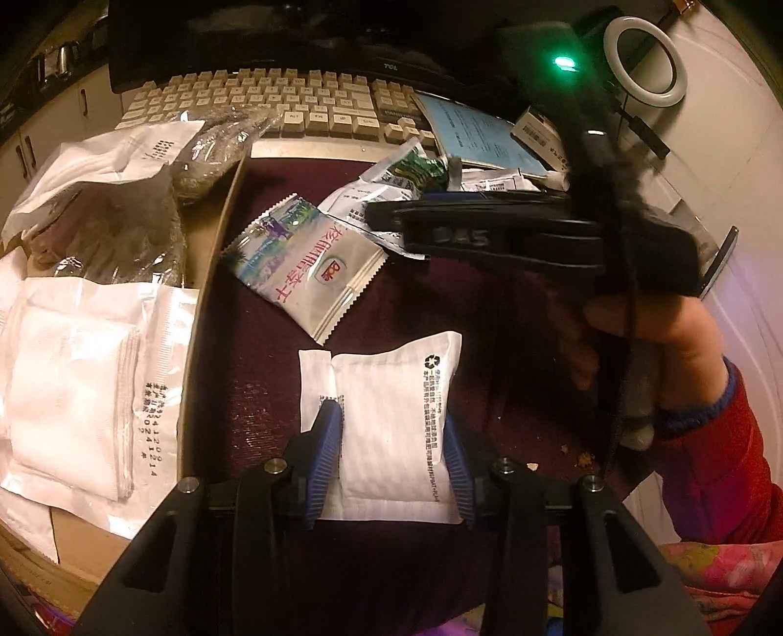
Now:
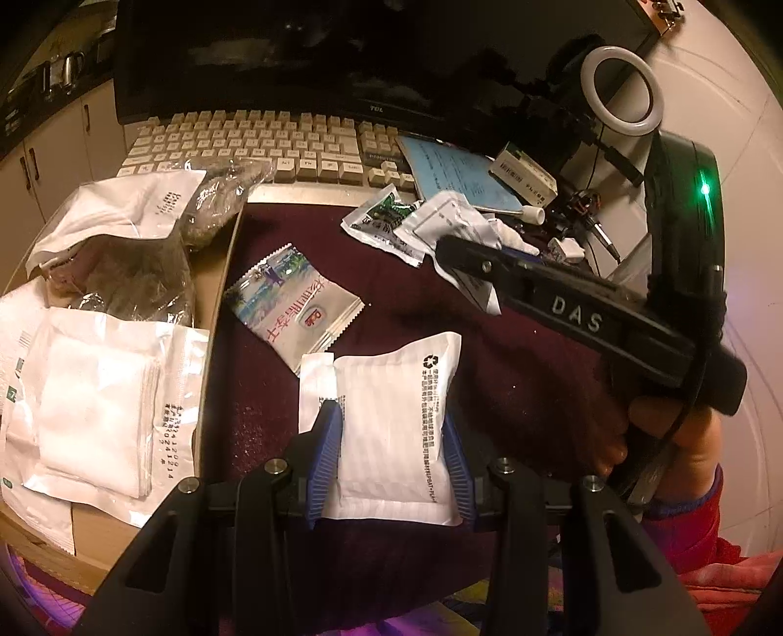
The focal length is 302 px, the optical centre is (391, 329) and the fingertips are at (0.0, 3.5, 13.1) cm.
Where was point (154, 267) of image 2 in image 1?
[140, 221]
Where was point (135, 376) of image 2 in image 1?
[112, 350]
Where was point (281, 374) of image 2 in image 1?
[290, 343]
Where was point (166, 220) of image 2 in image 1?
[153, 164]
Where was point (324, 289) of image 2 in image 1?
[342, 237]
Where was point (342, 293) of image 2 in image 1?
[363, 240]
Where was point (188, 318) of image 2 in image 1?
[177, 278]
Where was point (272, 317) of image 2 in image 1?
[281, 273]
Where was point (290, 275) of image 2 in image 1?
[298, 226]
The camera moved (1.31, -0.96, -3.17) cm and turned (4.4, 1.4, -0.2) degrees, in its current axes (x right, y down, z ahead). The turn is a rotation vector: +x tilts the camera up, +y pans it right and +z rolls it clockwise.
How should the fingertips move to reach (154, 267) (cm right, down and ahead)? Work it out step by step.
In image 1: (140, 221)
Lens distortion: too large to triangulate
Estimated depth ≈ 13.6 cm
Right of the camera ≈ -14.1 cm
Down from the camera ≈ -3.7 cm
Offset = (right, down, depth) - fingertips = (-14.1, -3.7, 13.6) - (0.0, 3.5, 13.1) = (-14.1, -7.2, 0.5) cm
Would closing now pinch that exact spot? no
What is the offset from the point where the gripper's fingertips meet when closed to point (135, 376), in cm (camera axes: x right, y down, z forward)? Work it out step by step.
In image 1: (112, 350)
Lens distortion: too large to triangulate
Estimated depth ≈ 11.2 cm
Right of the camera ≈ -13.2 cm
Down from the camera ≈ 2.5 cm
Offset = (right, down, depth) - fingertips = (-13.2, 2.5, 11.2) - (0.0, 3.5, 13.1) = (-13.2, -1.0, -1.9) cm
Would closing now pinch that exact spot? no
